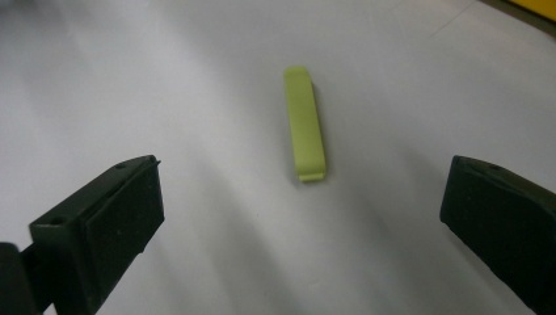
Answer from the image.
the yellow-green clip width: 13 mm.
